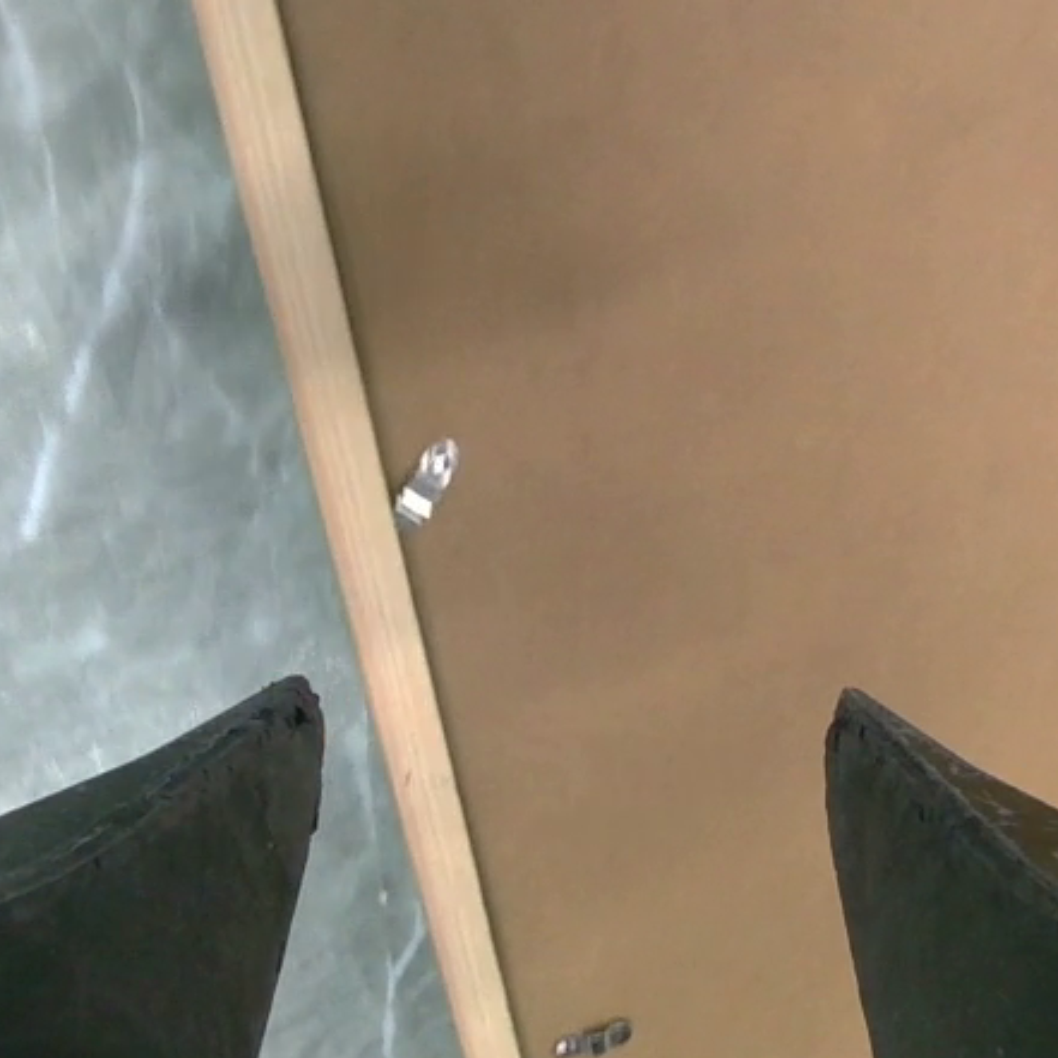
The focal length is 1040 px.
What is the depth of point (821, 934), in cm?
32.1
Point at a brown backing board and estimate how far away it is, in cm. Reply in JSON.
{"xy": [848, 298], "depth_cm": 25.6}
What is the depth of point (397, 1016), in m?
0.289
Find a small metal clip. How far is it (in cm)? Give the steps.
Pixel: (430, 473)
Endpoints: (402, 526), (452, 439)
Size in the image = sqrt((452 - 402)^2 + (526 - 439)^2) = 100 px
True size ≈ 2.3 cm
Depth = focal length * true size / size in the image = 1040 * 2.3 / 100 = 23.9 cm
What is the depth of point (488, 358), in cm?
22.9
